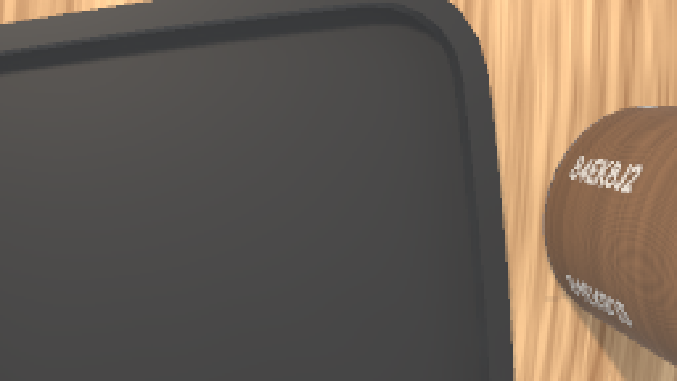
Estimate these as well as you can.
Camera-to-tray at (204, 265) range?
approximately 17 cm

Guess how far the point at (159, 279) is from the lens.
approximately 17 cm

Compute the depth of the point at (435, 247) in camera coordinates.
approximately 17 cm

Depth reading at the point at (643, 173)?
approximately 13 cm

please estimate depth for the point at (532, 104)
approximately 18 cm

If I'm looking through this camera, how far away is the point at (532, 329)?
approximately 18 cm

